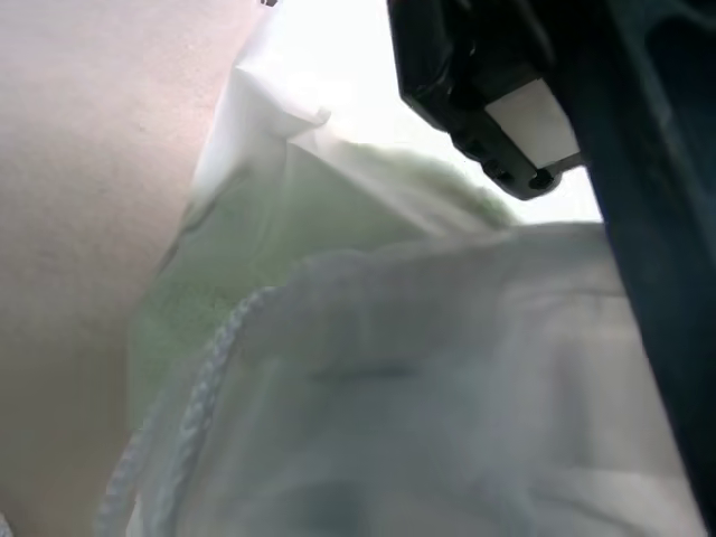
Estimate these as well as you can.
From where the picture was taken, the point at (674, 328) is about 6.6 centimetres away.
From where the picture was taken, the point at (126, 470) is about 10.5 centimetres away.
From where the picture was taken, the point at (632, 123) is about 5.2 centimetres away.
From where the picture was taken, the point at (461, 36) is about 7.0 centimetres away.
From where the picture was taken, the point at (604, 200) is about 5.8 centimetres away.
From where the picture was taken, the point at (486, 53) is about 6.9 centimetres away.
